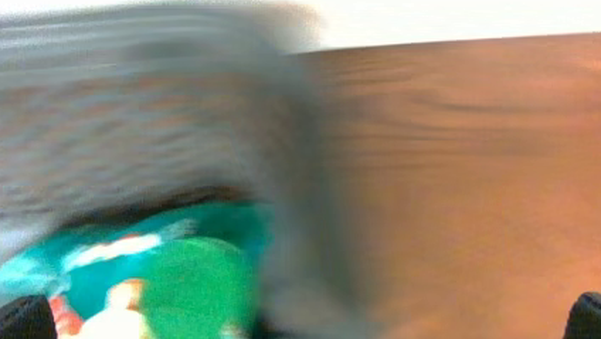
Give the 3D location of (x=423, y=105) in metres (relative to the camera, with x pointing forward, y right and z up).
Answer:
(0.542, 0.147, 0.076)

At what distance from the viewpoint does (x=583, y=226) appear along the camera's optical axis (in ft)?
1.652

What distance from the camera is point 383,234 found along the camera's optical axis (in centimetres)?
48.8

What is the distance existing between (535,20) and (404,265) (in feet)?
1.161

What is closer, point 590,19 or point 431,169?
point 431,169

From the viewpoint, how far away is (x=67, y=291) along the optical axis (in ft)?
1.157

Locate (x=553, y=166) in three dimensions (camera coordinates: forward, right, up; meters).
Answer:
(0.525, 0.296, 0.003)

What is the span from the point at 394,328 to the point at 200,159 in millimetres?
269

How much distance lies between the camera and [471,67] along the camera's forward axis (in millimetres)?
565

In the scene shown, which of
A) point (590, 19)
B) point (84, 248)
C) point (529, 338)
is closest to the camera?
point (84, 248)

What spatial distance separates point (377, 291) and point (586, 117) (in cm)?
34.3

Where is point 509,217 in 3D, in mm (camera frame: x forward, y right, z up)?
(501, 232, -53)

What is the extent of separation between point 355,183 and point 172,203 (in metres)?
0.196

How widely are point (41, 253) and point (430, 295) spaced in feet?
1.183

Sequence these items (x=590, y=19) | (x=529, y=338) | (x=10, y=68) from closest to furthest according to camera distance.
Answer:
(x=529, y=338) → (x=10, y=68) → (x=590, y=19)

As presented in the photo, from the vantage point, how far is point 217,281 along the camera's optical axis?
1.098ft

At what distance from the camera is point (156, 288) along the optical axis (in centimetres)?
33.1

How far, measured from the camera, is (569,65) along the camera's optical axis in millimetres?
575

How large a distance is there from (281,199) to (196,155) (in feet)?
0.345

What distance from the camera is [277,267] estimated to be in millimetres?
470

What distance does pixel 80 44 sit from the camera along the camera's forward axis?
49.6 centimetres

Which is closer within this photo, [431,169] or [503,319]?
[503,319]
